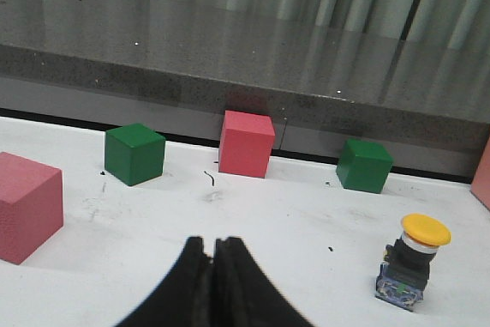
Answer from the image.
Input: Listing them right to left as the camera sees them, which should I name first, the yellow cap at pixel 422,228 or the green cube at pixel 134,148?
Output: the yellow cap
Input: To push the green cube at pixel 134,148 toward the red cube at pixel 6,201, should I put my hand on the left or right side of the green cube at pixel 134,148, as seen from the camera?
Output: right
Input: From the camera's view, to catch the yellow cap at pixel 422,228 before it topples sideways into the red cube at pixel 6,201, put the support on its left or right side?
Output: left
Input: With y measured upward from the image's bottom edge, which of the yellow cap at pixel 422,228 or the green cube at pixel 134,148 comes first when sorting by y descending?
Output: the green cube
